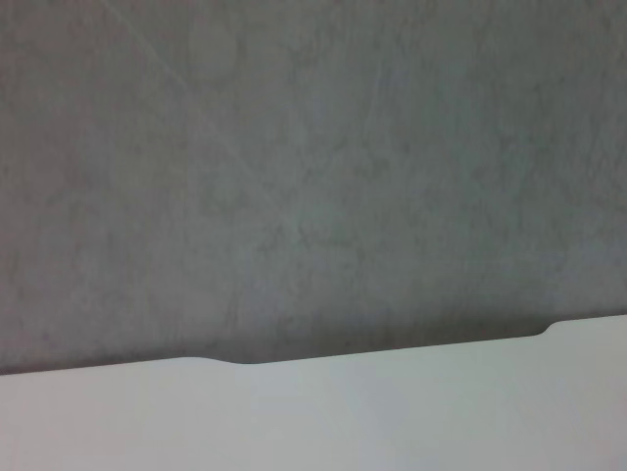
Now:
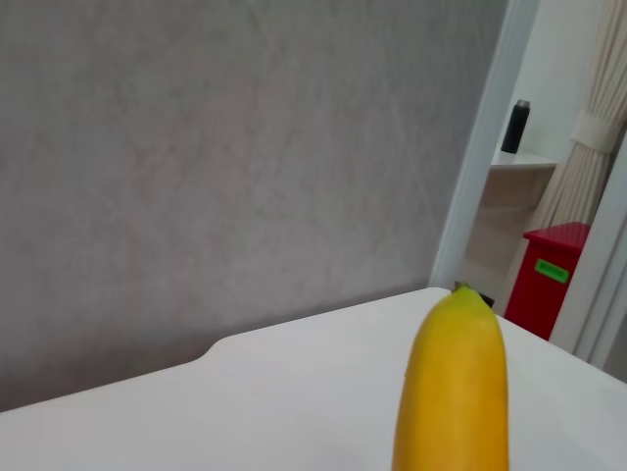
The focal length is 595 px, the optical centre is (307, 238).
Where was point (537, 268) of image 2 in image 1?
out of view
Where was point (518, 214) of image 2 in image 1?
out of view
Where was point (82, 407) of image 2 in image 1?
[454, 355]
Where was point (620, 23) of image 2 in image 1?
out of view
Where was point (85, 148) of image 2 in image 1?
[463, 138]
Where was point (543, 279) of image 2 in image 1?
out of view
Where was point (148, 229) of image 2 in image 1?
[501, 211]
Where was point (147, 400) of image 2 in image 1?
[506, 357]
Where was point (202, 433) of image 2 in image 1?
[565, 386]
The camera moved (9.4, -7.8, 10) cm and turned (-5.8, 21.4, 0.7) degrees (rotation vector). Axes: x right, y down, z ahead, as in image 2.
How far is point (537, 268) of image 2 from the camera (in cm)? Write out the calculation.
Match in image 1: out of view, so can't triangulate
Depth by eye ≈ 164.3 cm
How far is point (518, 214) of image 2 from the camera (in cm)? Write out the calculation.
Match in image 1: out of view, so can't triangulate
Depth by eye ≈ 189.1 cm
